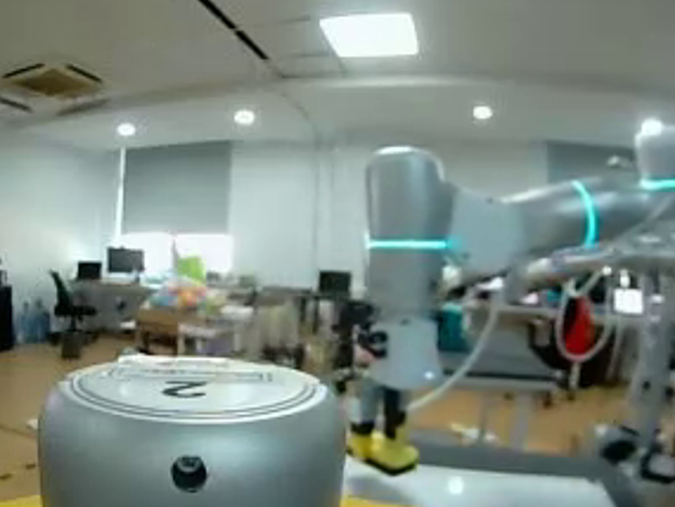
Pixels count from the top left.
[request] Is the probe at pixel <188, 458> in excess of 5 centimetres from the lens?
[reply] Yes.
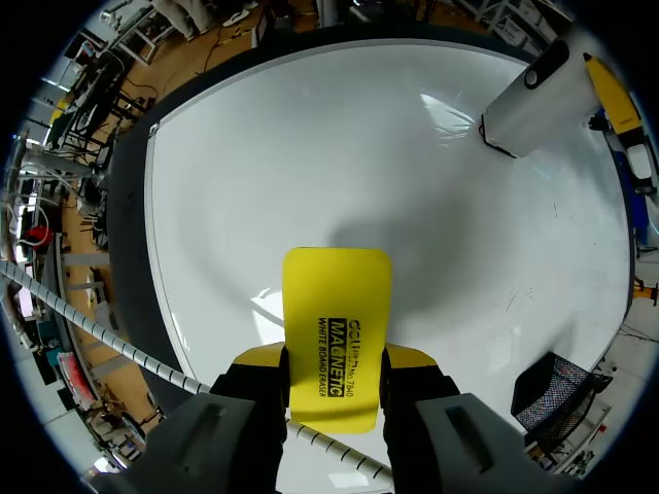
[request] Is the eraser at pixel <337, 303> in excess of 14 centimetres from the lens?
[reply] No.
